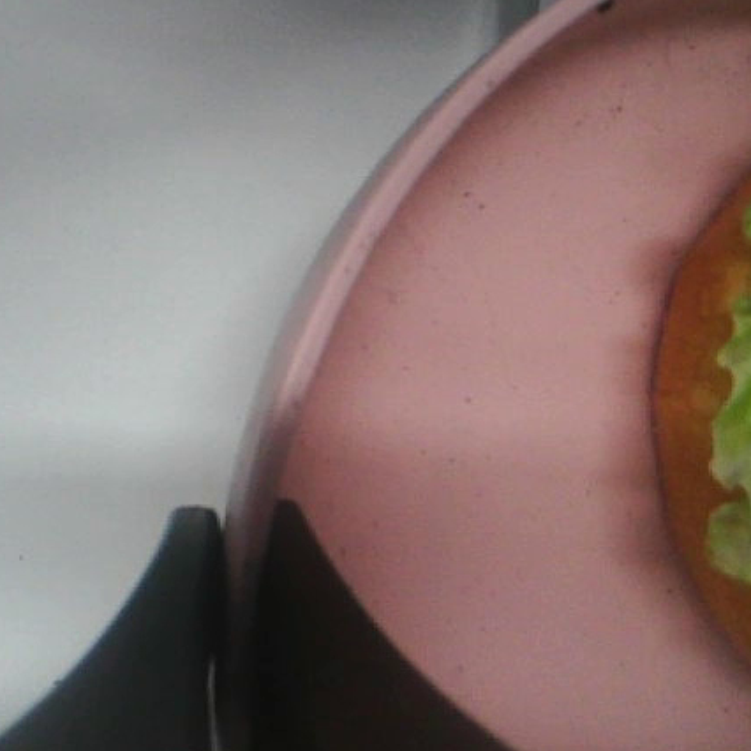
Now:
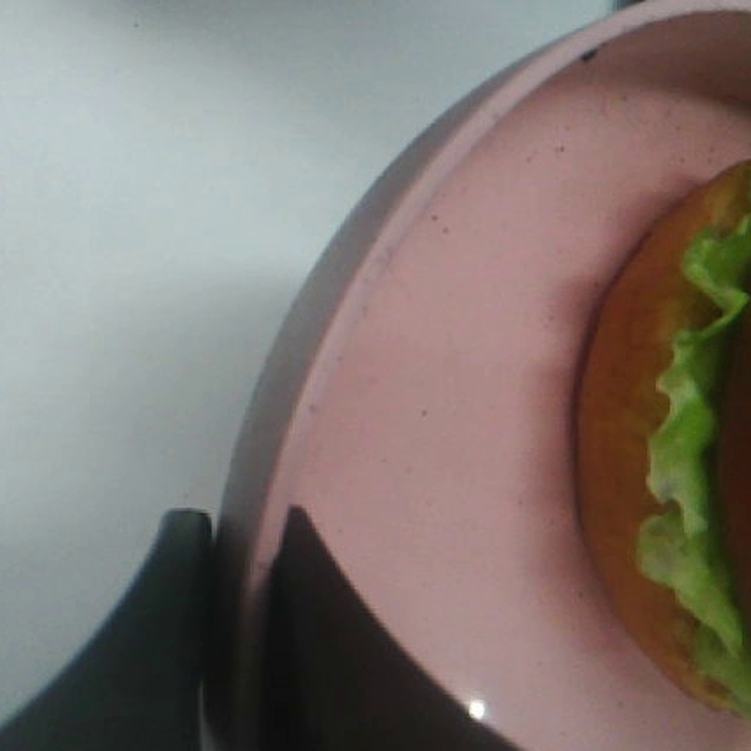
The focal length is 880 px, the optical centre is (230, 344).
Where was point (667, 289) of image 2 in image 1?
moved
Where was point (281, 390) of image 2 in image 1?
moved
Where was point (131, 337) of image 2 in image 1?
out of view
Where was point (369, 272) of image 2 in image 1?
moved
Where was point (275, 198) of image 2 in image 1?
out of view
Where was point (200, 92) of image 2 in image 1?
out of view
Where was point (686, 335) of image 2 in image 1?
moved
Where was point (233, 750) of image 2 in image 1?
on the gripper
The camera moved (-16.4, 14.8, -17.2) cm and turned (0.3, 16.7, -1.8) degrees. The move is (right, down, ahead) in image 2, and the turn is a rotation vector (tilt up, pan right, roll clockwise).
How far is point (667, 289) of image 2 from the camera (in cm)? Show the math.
Same point in image 1: it moved, so can't triangulate
Estimated depth: about 13.3 cm
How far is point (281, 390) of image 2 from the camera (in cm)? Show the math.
Same point in image 1: it moved, so can't triangulate
Estimated depth: about 9.8 cm
